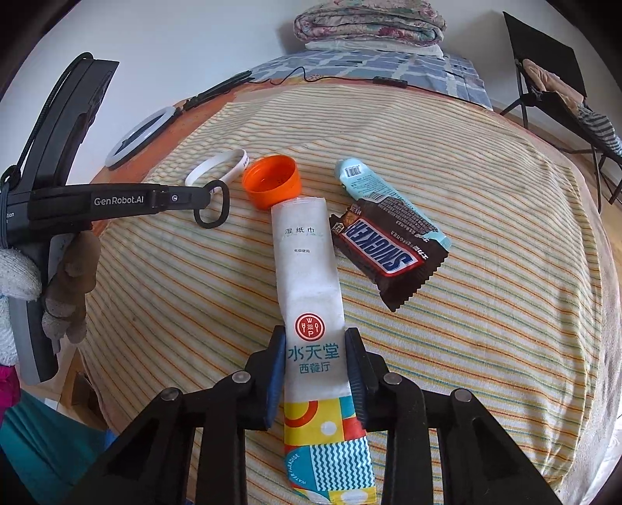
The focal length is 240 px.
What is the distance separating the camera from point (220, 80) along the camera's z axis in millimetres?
724

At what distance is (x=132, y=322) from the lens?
158 mm

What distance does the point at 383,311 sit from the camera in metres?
0.132

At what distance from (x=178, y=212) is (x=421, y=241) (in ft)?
0.709

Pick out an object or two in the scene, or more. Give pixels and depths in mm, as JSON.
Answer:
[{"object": "long white wet-wipe packet", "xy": [306, 264], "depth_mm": 133}, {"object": "light blue wrapper", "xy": [361, 179], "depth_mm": 171}, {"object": "orange cap", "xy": [271, 180], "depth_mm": 190}]

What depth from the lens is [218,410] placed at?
0.197ft

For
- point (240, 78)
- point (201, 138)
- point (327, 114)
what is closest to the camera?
point (327, 114)

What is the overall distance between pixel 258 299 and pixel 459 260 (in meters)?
0.135

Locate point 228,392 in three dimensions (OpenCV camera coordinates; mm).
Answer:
(-28, 41, 68)

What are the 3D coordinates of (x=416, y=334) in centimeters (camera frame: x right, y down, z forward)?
(5.8, 3.6, 12.2)

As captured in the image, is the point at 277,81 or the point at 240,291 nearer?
the point at 240,291

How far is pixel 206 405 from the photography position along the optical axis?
0.216 ft

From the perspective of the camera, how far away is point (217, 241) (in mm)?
178

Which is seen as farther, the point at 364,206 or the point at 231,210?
the point at 231,210

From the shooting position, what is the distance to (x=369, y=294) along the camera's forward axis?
0.138m

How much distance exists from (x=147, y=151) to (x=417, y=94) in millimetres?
527

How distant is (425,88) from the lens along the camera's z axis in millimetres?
376

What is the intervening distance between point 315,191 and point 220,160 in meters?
0.128
